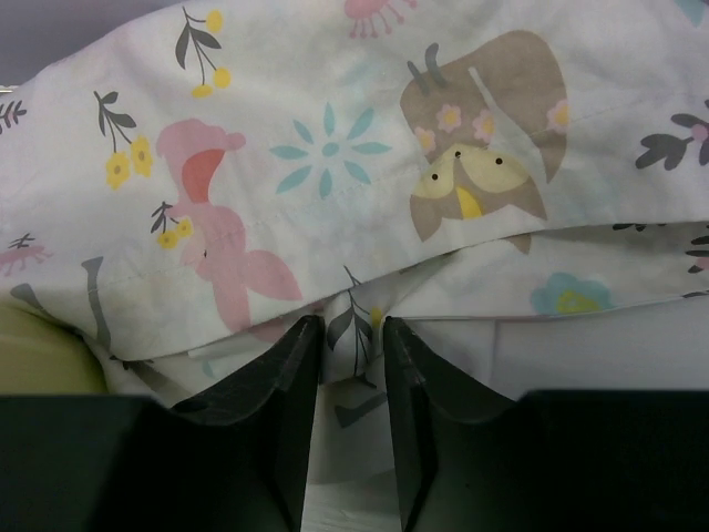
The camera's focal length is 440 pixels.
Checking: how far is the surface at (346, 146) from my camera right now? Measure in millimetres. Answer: 151 mm
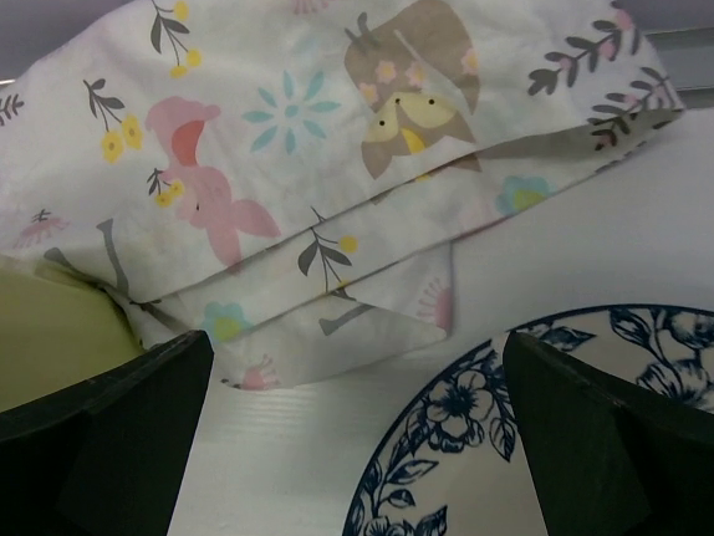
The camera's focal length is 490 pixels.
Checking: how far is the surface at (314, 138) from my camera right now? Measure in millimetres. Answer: 211 mm
